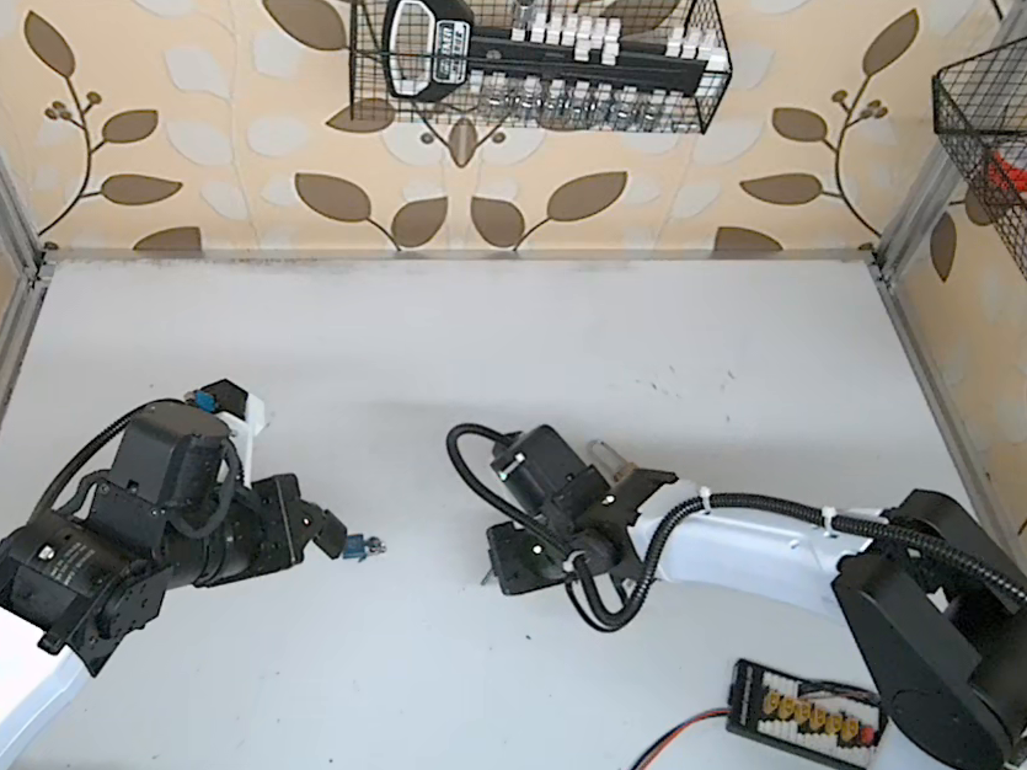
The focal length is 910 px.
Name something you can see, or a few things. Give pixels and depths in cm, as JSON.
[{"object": "socket set black holder", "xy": [568, 57], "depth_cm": 84.0}, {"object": "red black wire", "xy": [648, 755], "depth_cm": 82.3}]
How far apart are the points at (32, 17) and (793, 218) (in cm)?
97.1
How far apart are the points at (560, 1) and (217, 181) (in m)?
0.483
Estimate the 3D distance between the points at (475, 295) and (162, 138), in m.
0.455
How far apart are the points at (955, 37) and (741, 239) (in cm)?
34.1
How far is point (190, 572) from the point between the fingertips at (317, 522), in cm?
16.8
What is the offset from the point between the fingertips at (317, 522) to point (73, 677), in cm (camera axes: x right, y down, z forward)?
-10.8, 3.4, -25.7
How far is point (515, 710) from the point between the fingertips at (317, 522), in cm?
28.4
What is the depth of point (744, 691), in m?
0.847
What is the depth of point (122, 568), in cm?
50.6
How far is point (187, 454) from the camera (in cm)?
55.8
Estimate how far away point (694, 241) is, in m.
1.242
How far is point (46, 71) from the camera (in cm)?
105.5
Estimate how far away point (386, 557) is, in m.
0.953
